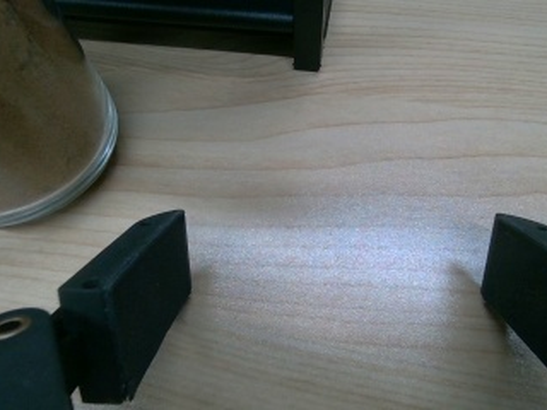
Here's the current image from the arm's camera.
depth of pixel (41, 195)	3.3 in.
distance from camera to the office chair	Office chair not found.
